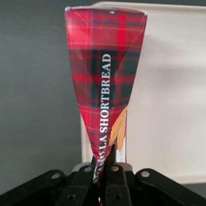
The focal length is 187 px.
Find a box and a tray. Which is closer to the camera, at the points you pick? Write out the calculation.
Box: pixel (105, 78), depth ≈ 10.0 cm
Tray: pixel (203, 90), depth ≈ 27.6 cm
Comparison: 10.0 < 27.6
Closer: box
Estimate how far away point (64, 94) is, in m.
0.258
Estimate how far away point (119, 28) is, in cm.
9.5
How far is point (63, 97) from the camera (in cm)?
25.9
